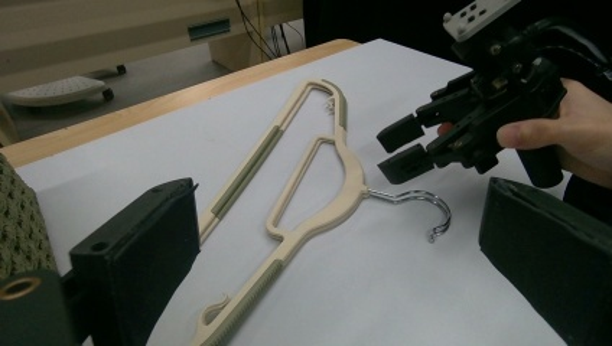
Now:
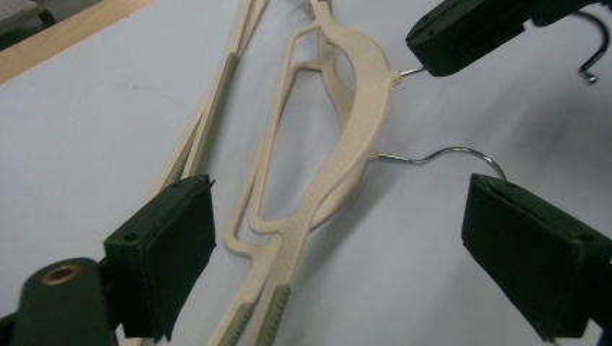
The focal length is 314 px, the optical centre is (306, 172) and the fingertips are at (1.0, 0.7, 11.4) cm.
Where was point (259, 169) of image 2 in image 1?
[282, 199]
